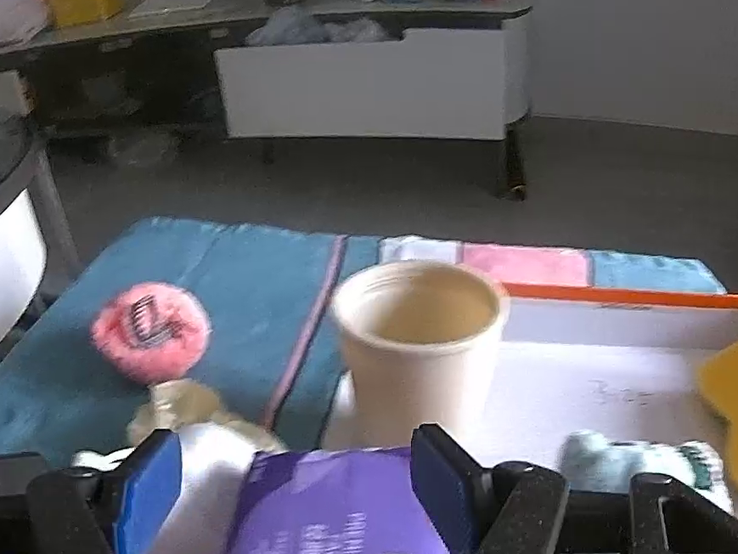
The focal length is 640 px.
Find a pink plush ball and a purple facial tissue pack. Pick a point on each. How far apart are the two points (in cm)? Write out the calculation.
Pink plush ball: at (149, 331), depth: about 41.5 cm
Purple facial tissue pack: at (329, 531), depth: about 24.9 cm
Difference in the image plane: about 13.2 cm
Depth difference = 41.5 - 24.9 = 16.6 cm
Distance = sqrt(difference in the image plane^2 + depth difference^2) = sqrt(13.2^2 + 16.6^2) = 21.2 cm
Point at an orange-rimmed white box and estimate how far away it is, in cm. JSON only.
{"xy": [588, 358], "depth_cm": 40.5}
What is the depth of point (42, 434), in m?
0.413
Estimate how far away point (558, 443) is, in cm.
35.1
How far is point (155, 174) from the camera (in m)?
1.733
